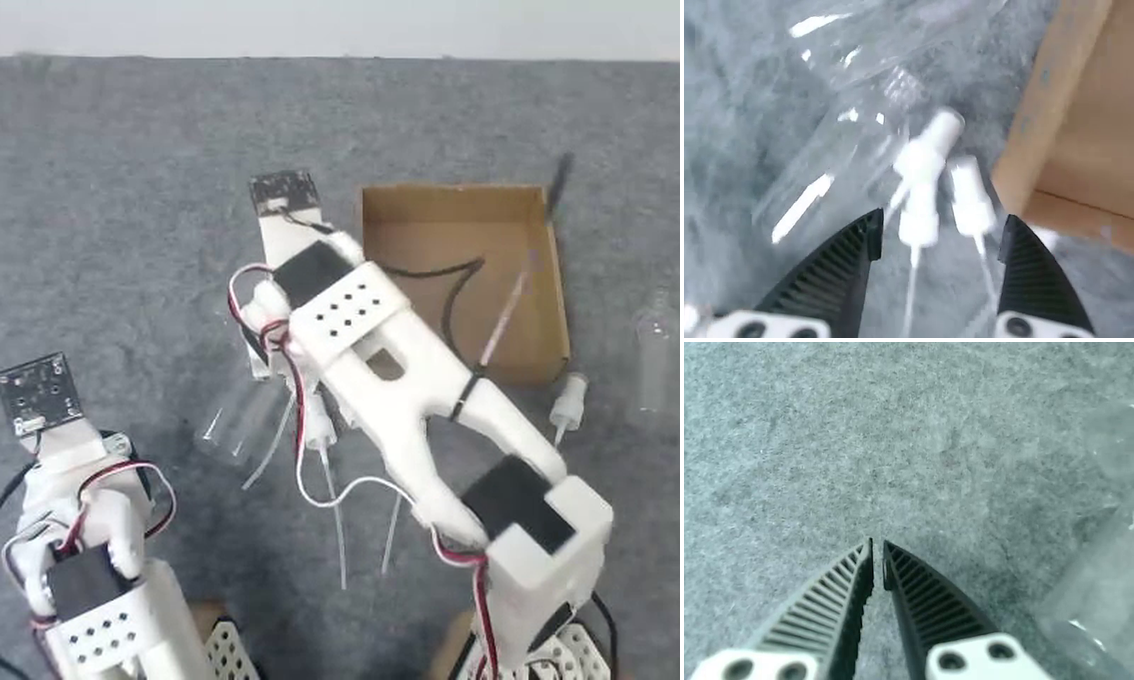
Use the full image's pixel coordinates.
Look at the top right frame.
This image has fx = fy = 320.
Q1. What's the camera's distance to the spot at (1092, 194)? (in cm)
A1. 18.9 cm

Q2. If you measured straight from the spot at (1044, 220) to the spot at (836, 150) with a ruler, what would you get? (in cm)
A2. 12.8 cm

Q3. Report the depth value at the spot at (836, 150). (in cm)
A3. 18.7 cm

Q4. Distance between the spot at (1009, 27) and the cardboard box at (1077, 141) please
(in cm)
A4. 7.5 cm

